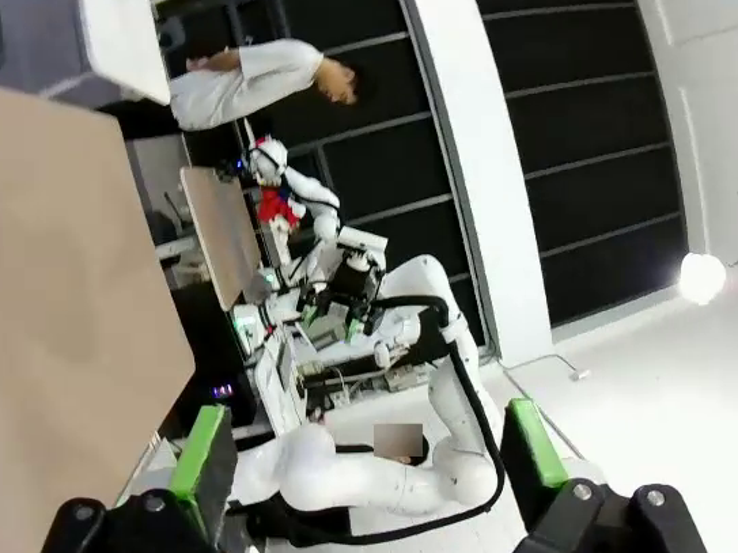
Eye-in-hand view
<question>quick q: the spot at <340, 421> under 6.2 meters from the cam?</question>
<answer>yes</answer>
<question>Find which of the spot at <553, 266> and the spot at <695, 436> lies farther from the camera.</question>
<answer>the spot at <553, 266></answer>
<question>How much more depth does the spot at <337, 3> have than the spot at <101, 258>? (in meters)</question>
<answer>approximately 3.47 meters</answer>
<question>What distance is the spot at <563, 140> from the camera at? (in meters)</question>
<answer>approximately 4.66 meters</answer>
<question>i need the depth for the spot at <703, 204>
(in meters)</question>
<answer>approximately 4.56 meters</answer>
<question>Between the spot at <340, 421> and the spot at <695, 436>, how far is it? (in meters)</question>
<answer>approximately 3.15 meters</answer>
